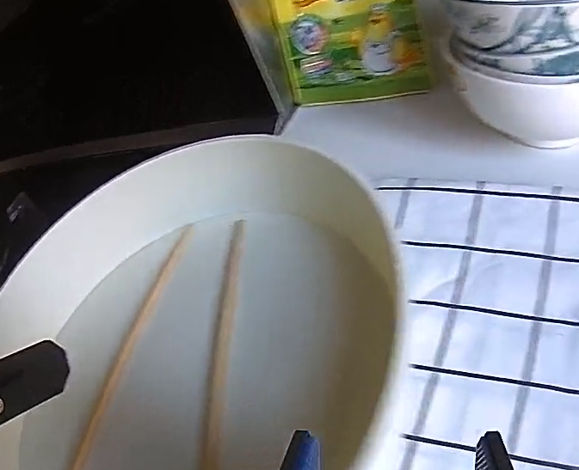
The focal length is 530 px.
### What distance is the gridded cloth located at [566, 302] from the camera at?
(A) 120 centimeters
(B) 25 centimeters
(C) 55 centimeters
(B) 25 centimeters

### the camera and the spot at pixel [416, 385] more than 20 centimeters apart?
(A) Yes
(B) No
(A) Yes

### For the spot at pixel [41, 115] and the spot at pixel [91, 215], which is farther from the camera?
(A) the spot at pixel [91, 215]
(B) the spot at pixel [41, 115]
(B) the spot at pixel [41, 115]

